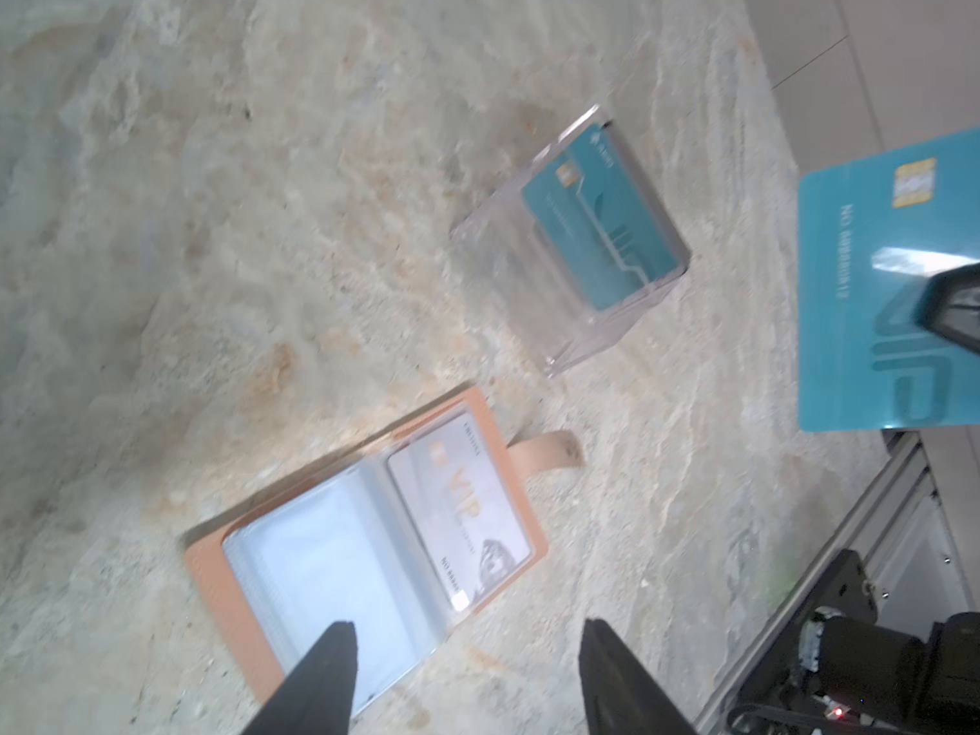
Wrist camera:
> If this photo were mirrored left-to-right, would the pale plastic VIP credit card seen at x=445, y=473 appear on the left or right of the light blue card seen at x=922, y=210?
right
> After a horizontal mirror of the image, is the light blue card seen at x=922, y=210 found to the right or left of the pale plastic VIP credit card seen at x=445, y=473?
left
> Is it correct to say that the light blue card seen at x=922, y=210 sits farther from the camera than the pale plastic VIP credit card seen at x=445, y=473?
no
